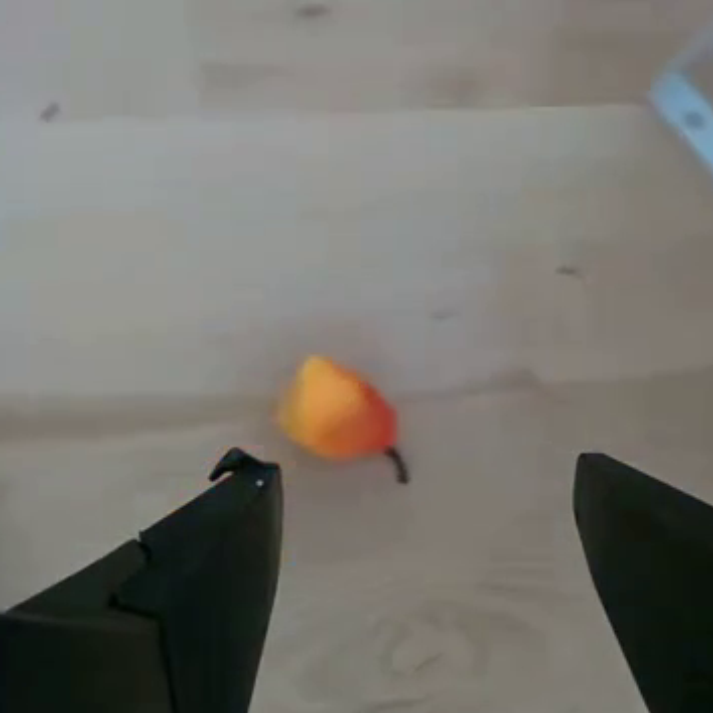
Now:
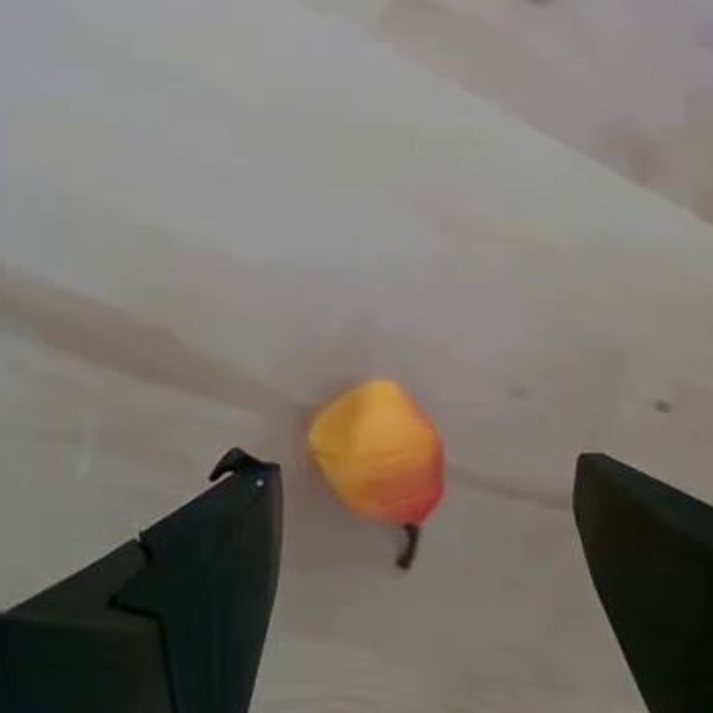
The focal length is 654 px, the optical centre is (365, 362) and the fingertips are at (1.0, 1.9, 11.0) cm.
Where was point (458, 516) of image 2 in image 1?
[429, 427]
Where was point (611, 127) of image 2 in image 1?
[422, 79]
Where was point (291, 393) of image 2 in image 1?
[258, 393]
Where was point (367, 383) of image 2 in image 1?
[302, 364]
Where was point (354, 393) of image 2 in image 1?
[296, 376]
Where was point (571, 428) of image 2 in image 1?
[498, 323]
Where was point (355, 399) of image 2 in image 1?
[297, 380]
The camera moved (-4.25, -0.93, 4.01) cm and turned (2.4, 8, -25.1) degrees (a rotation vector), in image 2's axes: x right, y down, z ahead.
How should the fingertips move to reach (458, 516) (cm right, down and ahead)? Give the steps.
In image 1: (429, 427)
Lens distortion: small
With the camera's turn undone = (429, 427) rotated by (-2.4, -8, 25.1) degrees = (301, 455)
Shift in x = 301 - 458 = -157 px
Pixels from centre = 301 - 365 = -64 px
Depth = (focal length * move right - pixels from centre * move ahead) / shift = (654 * (-4.25) - (-64) * 4.01) / (-157) = (-2779.5 - (-256.64)) / (-157) = -2522.86 / (-157) = 16.1 cm
Right of the camera = (x - centre x) * depth / focal length = (458 - 365) * 16.1 / 654 = 2.3 cm
Down from the camera = (y - centre y) * depth / focal length = (516 - 362) * 16.1 / 654 = 3.8 cm
From the fingertips = (right, down, depth) - fingertips = (2.3, 3.8, 16.1) - (1.0, 1.9, 11.0) = (1.3, 1.9, 5.1) cm
Is that point where the fingertips would close? no
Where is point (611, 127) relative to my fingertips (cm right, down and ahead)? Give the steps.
In image 1: (422, 79)
Lens distortion: small
With the camera's turn undone = (422, 79) rotated by (-2.4, -8, 25.1) degrees = (439, 144)
Shift in x = 439 - 611 = -172 px
Pixels from centre = 439 - 365 = 74 px
Depth = (focal length * move right - pixels from centre * move ahead) / shift = (654 * (-4.25) - 74 * 4.01) / (-172) = (-2779.5 - 296.74) / (-172) = -3076.24 / (-172) = 17.9 cm
Right of the camera = (x - centre x) * depth / focal length = (611 - 365) * 17.9 / 654 = 6.7 cm
Down from the camera = (y - centre y) * depth / focal length = (127 - 362) * 17.9 / 654 = -6.4 cm
From the fingertips = (right, down, depth) - fingertips = (6.7, -6.4, 17.9) - (1.0, 1.9, 11.0) = (5.7, -8.3, 6.9) cm
Is that point where the fingertips would close? no
